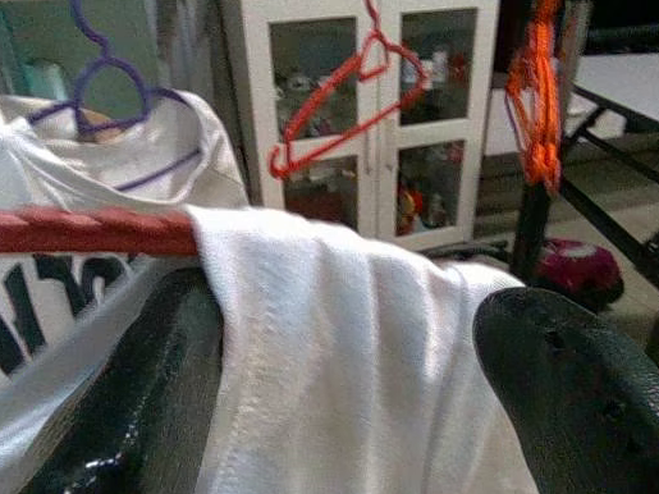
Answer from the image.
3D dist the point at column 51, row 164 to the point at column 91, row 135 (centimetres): 5.6
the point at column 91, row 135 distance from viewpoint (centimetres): 43.9
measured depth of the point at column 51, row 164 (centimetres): 39.4
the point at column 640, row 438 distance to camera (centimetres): 6.2
